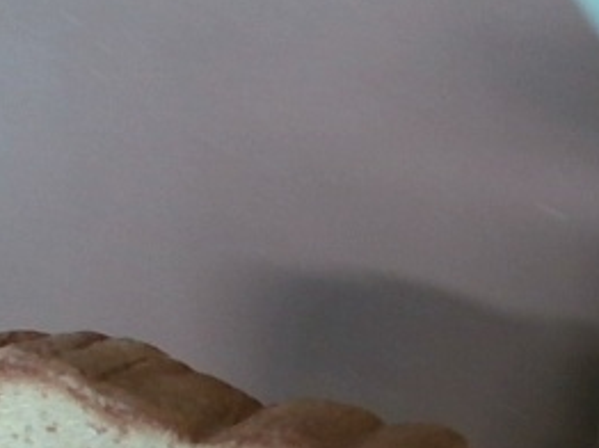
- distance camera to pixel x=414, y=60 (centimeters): 25.1
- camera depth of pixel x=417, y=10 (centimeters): 24.8
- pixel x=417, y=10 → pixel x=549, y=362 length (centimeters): 10.4
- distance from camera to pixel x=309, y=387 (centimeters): 30.6
